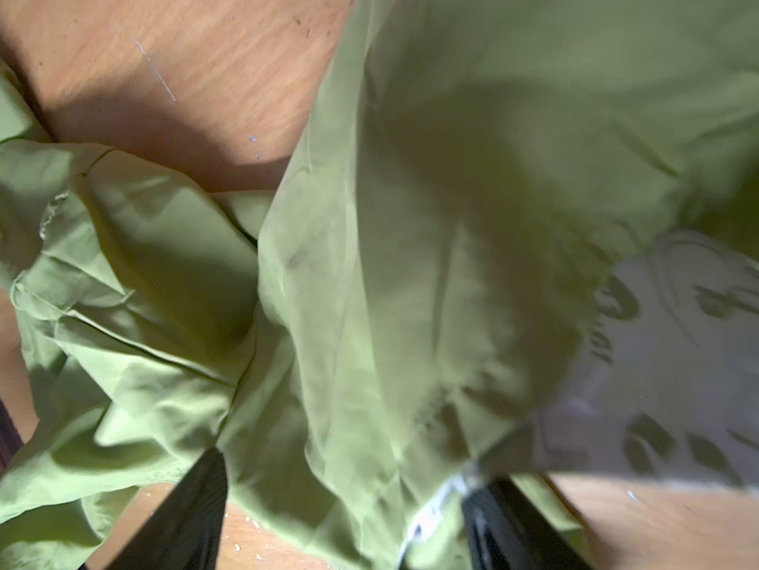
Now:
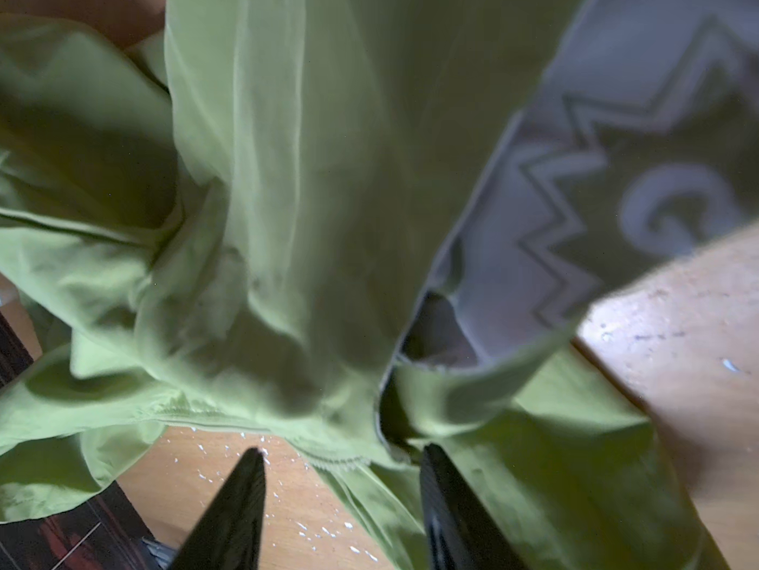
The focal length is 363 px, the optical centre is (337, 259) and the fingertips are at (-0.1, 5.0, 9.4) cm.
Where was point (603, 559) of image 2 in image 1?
out of view
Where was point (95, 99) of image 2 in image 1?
[193, 242]
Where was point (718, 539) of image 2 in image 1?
out of view
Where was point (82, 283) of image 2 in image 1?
[176, 407]
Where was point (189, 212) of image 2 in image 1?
[260, 349]
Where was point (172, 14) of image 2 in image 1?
[276, 210]
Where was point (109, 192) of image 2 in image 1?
[195, 319]
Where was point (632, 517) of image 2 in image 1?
out of view
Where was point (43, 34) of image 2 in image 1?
[158, 185]
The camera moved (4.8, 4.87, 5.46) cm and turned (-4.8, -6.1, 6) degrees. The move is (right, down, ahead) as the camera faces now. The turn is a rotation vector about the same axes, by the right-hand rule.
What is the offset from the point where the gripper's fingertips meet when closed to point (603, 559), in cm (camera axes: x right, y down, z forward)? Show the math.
Same point in image 1: out of view, so can't triangulate
Depth by eye ≈ 13.4 cm
Right of the camera ≈ 9.8 cm
Down from the camera ≈ 10.4 cm
From the fingertips = (right, down, depth) − fingertips = (9.8, 10.4, 13.4) − (-0.1, 5.0, 9.4) = (9.9, 5.4, 4.0) cm
Between the fingers? no
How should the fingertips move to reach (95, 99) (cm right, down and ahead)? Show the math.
Same point in image 1: (193, 242)
Lens distortion: small
Without the rotation = (193, 242) rotated by (4.8, 6.1, -6) degrees = (233, 225)
Shift in x = 233 − 95 = 138 px
Pixels from centre = 233 − 337 = -104 px
Depth = (focal length × move right − pixels from centre × move ahead) / shift = (363 × 4.8 − (-104) × 5.46) / 138 = (1742.4 − (-567.84)) / 138 = 2310.24 / 138 = 16.7 cm
Right of the camera ≈ -11.2 cm
Down from the camera ≈ -6.9 cm
From the fingertips = (right, down, depth) − fingertips = (-11.2, -6.9, 16.7) − (-0.1, 5.0, 9.4) = (-11.1, -11.9, 7.3) cm
Between the fingers? no
